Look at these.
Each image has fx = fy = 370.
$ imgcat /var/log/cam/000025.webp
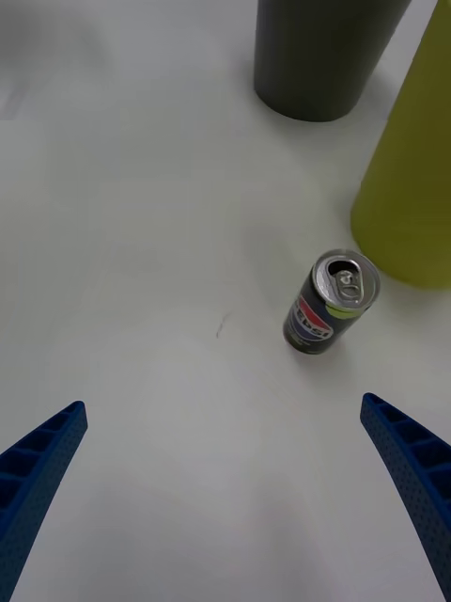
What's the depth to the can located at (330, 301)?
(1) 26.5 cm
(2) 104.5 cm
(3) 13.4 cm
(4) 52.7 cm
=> (1) 26.5 cm
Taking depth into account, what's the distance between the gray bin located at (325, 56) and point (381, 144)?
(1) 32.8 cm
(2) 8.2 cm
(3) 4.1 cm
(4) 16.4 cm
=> (4) 16.4 cm
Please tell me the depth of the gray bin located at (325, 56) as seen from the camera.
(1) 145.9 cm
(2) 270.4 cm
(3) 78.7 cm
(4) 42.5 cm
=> (4) 42.5 cm
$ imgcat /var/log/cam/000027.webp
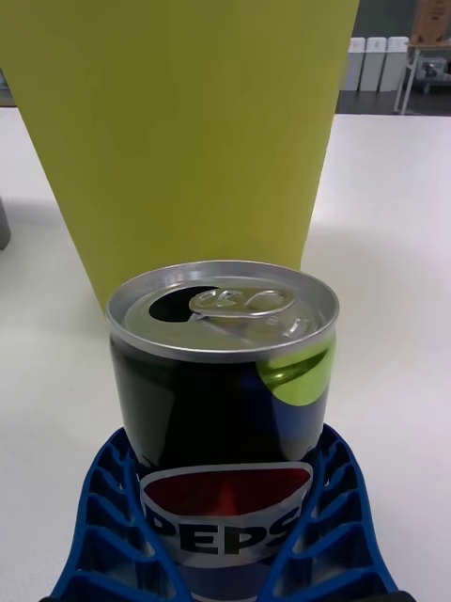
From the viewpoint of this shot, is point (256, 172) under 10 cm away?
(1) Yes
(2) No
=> (2) No
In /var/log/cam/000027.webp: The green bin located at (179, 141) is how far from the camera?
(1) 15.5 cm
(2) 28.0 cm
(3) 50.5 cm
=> (1) 15.5 cm
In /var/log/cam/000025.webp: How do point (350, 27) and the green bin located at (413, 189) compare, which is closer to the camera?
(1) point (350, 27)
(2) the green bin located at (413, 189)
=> (2) the green bin located at (413, 189)
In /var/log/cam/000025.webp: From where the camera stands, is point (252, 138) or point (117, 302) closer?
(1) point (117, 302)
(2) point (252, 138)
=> (1) point (117, 302)
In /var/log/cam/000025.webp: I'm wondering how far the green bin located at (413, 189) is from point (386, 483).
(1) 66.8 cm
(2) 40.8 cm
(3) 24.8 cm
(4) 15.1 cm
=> (3) 24.8 cm
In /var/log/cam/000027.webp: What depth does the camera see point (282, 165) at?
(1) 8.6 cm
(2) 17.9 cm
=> (2) 17.9 cm
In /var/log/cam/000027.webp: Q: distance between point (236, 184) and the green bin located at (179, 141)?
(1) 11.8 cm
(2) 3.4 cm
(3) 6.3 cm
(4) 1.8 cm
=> (2) 3.4 cm
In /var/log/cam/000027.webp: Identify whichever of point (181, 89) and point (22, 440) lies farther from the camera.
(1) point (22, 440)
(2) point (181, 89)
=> (1) point (22, 440)
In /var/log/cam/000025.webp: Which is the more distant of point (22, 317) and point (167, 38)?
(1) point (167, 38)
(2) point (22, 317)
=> (1) point (167, 38)
